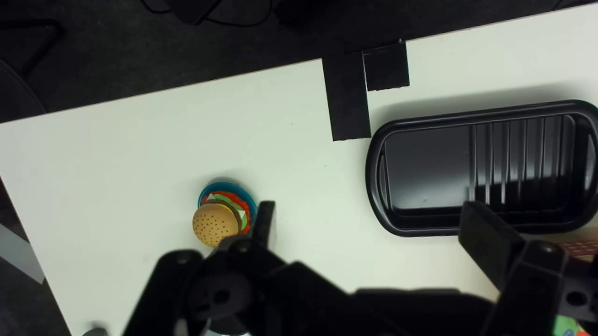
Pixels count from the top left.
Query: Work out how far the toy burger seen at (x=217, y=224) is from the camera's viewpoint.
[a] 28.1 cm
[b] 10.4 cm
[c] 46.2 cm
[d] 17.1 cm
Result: [c] 46.2 cm
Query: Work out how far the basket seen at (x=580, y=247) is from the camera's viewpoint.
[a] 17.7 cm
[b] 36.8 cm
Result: [b] 36.8 cm
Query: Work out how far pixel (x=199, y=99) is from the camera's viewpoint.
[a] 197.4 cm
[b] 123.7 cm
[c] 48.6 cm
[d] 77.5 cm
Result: [c] 48.6 cm
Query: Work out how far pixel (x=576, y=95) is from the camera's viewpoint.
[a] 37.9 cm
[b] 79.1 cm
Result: [a] 37.9 cm
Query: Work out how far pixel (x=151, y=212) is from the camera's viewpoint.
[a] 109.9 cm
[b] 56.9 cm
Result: [b] 56.9 cm
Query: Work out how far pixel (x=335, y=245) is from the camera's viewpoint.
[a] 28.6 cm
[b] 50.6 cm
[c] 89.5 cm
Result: [b] 50.6 cm
